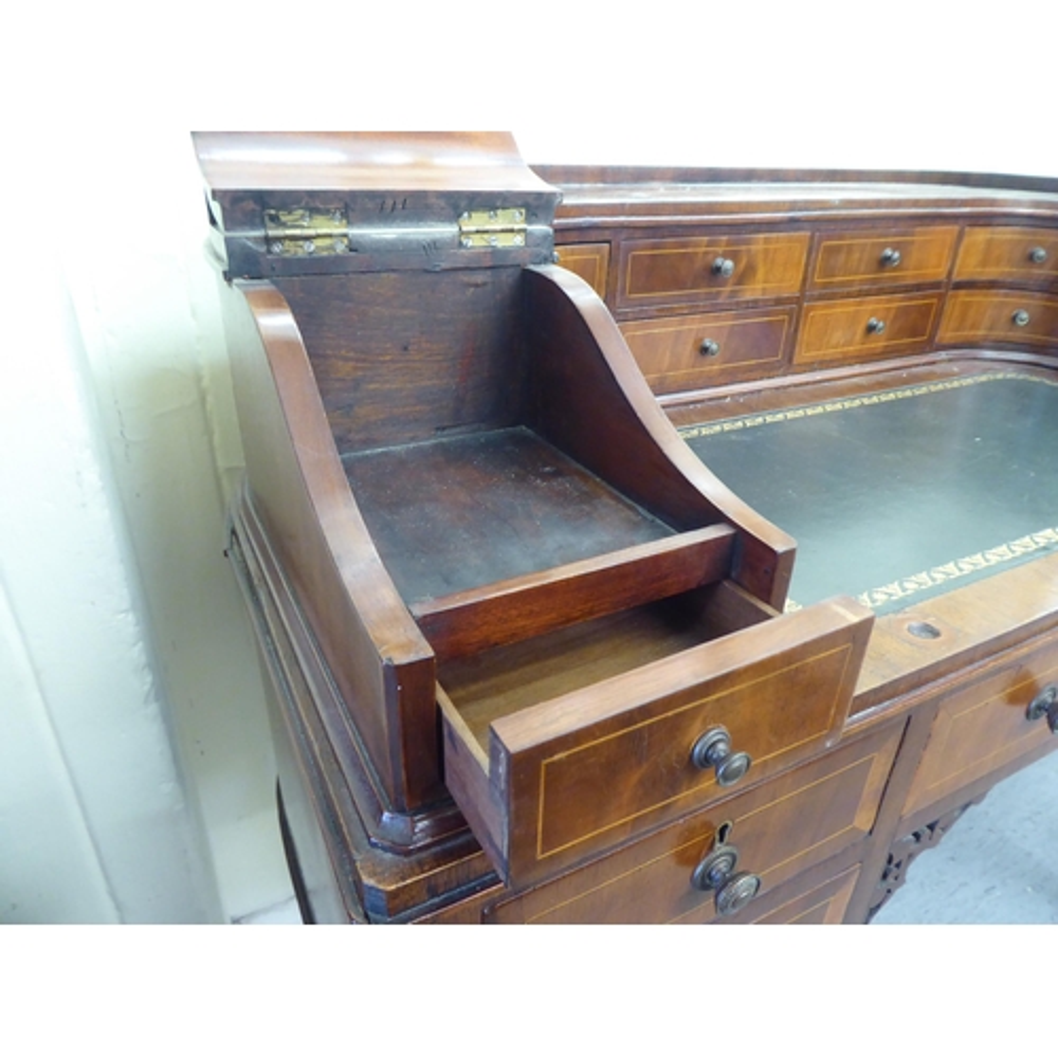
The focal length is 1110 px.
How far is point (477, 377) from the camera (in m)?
0.887
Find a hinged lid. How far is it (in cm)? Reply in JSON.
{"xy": [375, 202], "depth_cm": 78.8}
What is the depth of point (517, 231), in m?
0.843
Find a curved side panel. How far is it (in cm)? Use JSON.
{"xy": [333, 549], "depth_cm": 63.5}
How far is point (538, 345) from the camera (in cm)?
87.6
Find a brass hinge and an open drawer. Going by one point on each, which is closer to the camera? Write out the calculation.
Brass hinge: pixel (307, 231), depth ≈ 77.6 cm
Open drawer: pixel (637, 720), depth ≈ 58.2 cm
Depths: 58.2 < 77.6
Closer to the camera: open drawer
